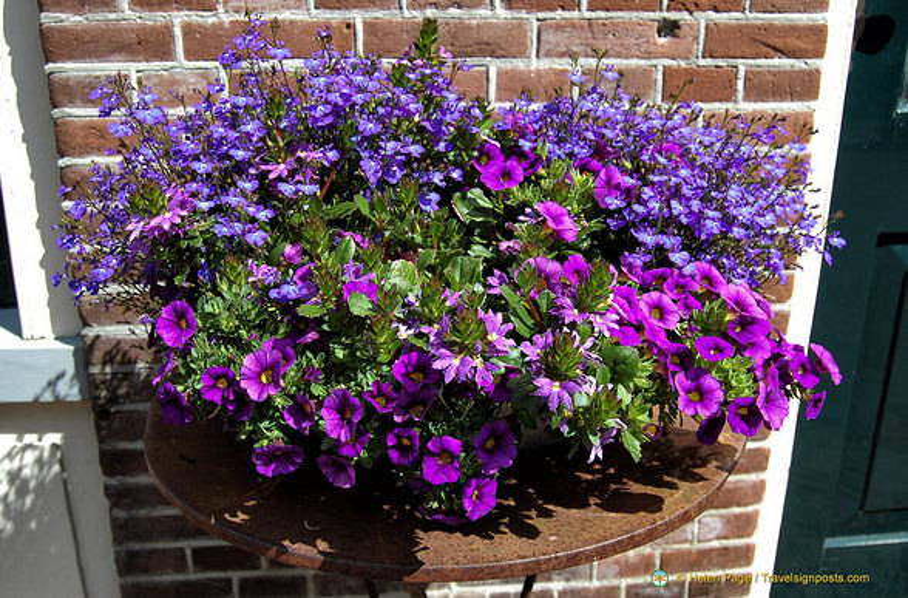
Is the spot at (170, 231) located more distant from the camera compared to the brick located at (287, 31)? (Y/N) Answer: N
Is the spot at (510, 44) located more distant from the camera compared to the rusty metal table top located at (423, 546)? (Y/N) Answer: Y
Is the spot at (862, 319) located more distant from the camera compared to the purple flower cluster located at (442, 266)? (Y/N) Answer: Y
Depth to the spot at (90, 147), please. Round it. Answer in a sentence. Answer: The distance from the camera to the spot at (90, 147) is 148 centimetres.
need distance the purple flower cluster located at (442, 266) to the brick located at (287, 31)
Round it. Answer in a sentence. Answer: Taking depth into account, the purple flower cluster located at (442, 266) and the brick located at (287, 31) are 45 centimetres apart.
